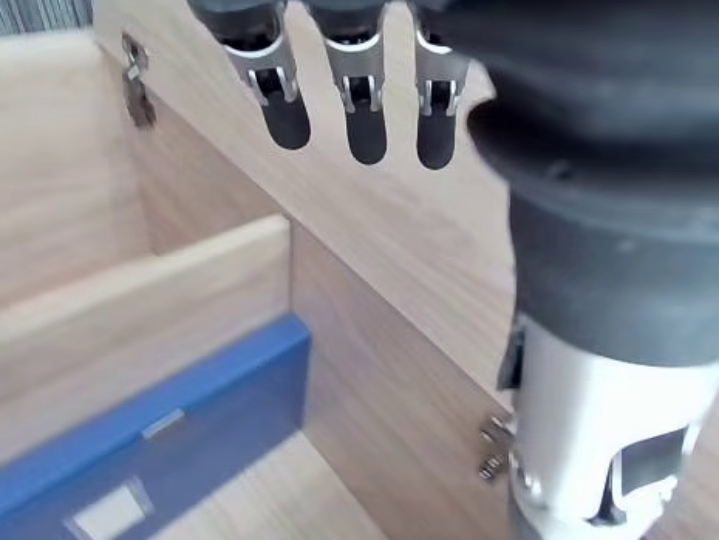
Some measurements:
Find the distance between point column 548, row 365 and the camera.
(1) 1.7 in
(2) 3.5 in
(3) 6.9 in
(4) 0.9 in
2
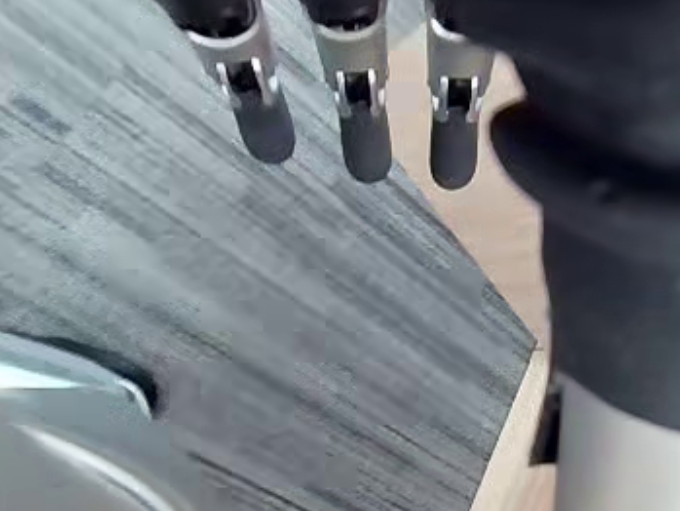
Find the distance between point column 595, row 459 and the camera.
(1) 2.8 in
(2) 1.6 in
1
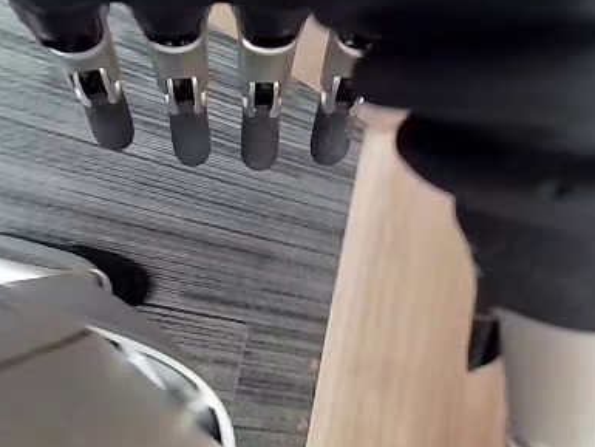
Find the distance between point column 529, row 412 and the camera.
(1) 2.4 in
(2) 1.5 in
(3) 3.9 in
1
